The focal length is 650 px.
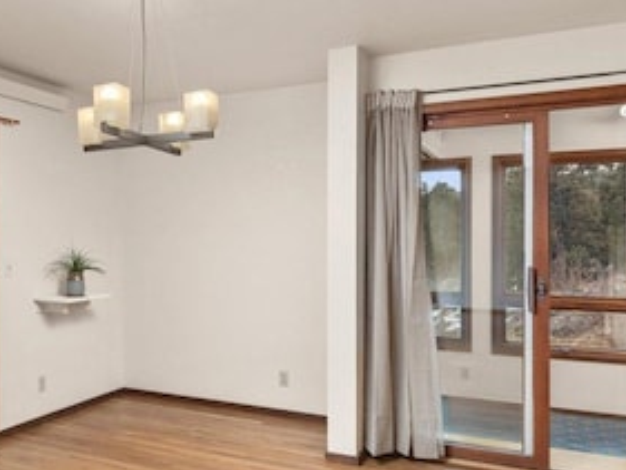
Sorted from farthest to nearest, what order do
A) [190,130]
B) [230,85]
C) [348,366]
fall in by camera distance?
[230,85], [348,366], [190,130]

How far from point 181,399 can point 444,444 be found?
2.37 m

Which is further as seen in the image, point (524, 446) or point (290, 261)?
point (290, 261)

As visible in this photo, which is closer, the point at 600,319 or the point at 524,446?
the point at 524,446

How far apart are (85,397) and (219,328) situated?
1.34m

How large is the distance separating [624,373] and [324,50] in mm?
3553

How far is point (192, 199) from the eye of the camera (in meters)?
5.84

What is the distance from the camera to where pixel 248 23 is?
13.0ft

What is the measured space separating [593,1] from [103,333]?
4316 millimetres

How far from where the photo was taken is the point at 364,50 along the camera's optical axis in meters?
4.63

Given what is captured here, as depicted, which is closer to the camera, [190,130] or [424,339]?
[190,130]

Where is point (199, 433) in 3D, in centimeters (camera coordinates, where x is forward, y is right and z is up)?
(485, -87, -152)

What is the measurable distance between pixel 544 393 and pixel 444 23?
236 centimetres

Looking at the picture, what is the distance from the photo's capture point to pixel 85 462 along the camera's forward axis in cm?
402

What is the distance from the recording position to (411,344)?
4.57 meters

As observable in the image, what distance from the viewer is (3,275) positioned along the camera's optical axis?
4503mm

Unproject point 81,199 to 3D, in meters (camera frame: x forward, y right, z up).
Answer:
(5.45, -2.02, 0.32)

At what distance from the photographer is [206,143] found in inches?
225

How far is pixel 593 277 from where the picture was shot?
227 inches

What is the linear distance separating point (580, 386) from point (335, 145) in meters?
3.05

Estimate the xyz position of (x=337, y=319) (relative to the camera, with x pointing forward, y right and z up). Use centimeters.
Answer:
(451, 13, -58)

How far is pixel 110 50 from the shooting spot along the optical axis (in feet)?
14.1

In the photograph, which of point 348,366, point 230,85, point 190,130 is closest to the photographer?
point 190,130
